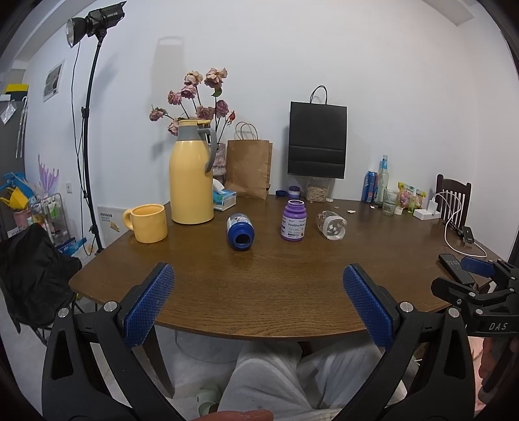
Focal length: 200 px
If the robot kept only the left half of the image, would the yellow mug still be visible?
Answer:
yes
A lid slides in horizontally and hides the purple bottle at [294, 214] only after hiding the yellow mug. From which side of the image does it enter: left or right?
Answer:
left
